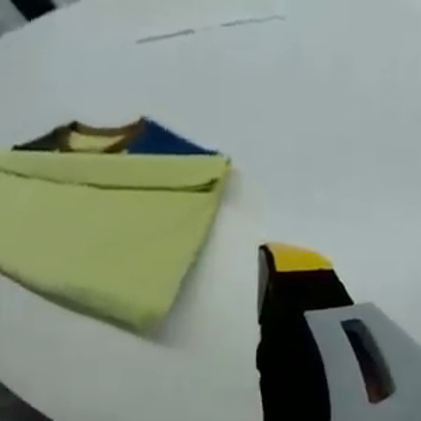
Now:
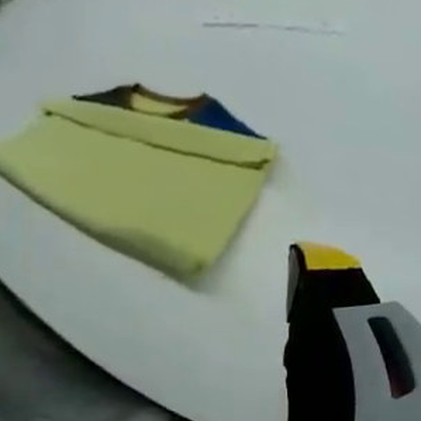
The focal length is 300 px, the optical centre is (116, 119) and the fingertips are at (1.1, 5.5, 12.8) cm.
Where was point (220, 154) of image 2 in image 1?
[164, 182]
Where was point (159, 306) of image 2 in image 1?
[118, 363]
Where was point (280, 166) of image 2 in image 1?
[234, 180]
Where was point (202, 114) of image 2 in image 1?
[141, 141]
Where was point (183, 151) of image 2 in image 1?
[126, 186]
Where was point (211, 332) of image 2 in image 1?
[180, 385]
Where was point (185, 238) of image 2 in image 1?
[135, 287]
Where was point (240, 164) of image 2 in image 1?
[187, 189]
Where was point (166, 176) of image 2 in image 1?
[110, 218]
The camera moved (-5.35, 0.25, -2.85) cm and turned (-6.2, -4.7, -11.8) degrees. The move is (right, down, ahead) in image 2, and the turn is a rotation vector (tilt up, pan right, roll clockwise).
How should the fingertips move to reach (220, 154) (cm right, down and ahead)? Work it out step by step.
Match in image 1: (164, 182)
Lens distortion: too large to triangulate
Estimated depth ≈ 30.1 cm
Right of the camera ≈ 11.0 cm
Down from the camera ≈ 3.7 cm
Offset = (right, down, depth) - fingertips = (11.0, 3.7, 30.1) - (1.1, 5.5, 12.8) = (9.9, -1.8, 17.3) cm
Between the fingers? no
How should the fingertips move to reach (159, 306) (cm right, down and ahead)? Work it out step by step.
Match in image 1: (118, 363)
Lens distortion: too large to triangulate
Estimated depth ≈ 20.8 cm
Right of the camera ≈ 3.5 cm
Down from the camera ≈ 15.2 cm
Offset = (right, down, depth) - fingertips = (3.5, 15.2, 20.8) - (1.1, 5.5, 12.8) = (2.4, 9.7, 8.0) cm
Between the fingers? no
